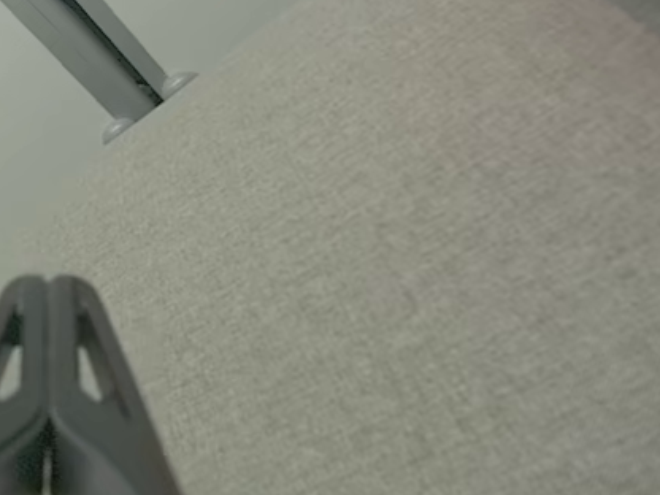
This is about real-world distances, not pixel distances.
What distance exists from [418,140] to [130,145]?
0.18 metres

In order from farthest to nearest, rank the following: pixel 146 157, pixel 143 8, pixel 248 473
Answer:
pixel 143 8 → pixel 146 157 → pixel 248 473

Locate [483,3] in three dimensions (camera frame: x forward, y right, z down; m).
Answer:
(0.303, 0.050, -0.085)

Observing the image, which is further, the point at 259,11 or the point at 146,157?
the point at 259,11

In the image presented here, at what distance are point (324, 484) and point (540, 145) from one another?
11.2 centimetres

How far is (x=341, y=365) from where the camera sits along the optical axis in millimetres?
222

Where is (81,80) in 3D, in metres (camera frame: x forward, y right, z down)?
(0.668, -0.214, -0.153)

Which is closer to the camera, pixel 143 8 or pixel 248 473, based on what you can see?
pixel 248 473

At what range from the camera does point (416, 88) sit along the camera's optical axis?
0.949ft

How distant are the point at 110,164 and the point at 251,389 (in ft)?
0.67

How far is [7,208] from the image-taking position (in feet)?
2.35

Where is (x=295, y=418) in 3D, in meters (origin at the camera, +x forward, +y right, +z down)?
(0.218, -0.009, 0.046)

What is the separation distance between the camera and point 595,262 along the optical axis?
0.691ft

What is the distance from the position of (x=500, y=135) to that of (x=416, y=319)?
0.214 feet

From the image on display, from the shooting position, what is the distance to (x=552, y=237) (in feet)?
0.73

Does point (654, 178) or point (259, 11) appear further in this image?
point (259, 11)

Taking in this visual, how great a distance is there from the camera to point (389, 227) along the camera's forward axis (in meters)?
0.25

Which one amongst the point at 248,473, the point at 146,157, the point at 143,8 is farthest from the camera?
the point at 143,8

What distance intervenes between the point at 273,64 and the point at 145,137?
0.246ft

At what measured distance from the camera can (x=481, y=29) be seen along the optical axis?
0.965ft

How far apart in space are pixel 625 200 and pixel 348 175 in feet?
0.28

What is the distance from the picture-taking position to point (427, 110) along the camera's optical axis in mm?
278

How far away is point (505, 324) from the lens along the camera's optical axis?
0.21 metres
